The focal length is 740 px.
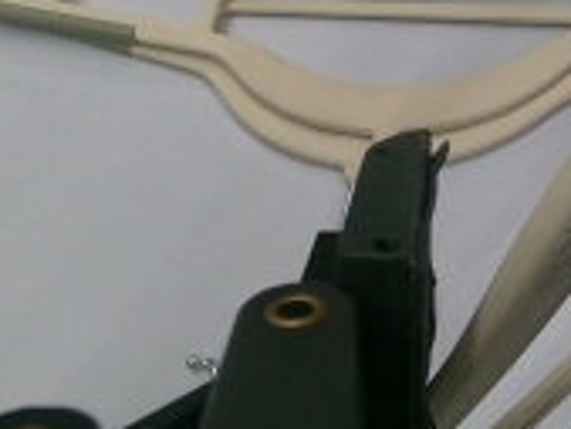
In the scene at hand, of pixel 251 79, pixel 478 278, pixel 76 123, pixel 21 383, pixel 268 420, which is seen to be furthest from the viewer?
pixel 76 123

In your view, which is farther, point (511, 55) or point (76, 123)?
point (76, 123)

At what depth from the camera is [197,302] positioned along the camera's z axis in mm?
234

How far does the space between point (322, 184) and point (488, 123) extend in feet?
0.19

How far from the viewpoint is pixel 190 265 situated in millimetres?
242

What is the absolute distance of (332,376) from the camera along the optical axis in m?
0.06

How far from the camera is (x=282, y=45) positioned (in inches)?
10.80

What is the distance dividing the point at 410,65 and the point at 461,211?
0.200 ft

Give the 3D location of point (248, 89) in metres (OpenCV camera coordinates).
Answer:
(-0.012, -0.044, 0.263)

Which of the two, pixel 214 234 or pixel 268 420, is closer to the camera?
pixel 268 420

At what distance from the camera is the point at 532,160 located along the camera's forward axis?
0.22 metres

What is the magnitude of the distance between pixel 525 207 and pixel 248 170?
93 millimetres

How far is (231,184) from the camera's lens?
25.1 centimetres

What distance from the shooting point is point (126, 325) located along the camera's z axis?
9.39 inches

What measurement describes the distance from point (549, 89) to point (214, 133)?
0.12m

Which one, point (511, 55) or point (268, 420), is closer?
point (268, 420)

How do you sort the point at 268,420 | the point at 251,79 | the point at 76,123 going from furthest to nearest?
the point at 76,123 > the point at 251,79 > the point at 268,420

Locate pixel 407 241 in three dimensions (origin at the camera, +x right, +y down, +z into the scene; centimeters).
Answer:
(1.3, 0.3, 7.7)

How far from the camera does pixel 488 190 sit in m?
0.22

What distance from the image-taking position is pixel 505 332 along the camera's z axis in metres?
0.08

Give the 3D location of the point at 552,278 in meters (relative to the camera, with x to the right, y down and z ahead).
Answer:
(0.028, 0.007, 0.075)

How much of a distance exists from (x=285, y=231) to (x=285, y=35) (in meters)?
0.08

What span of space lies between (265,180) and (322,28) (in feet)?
0.22
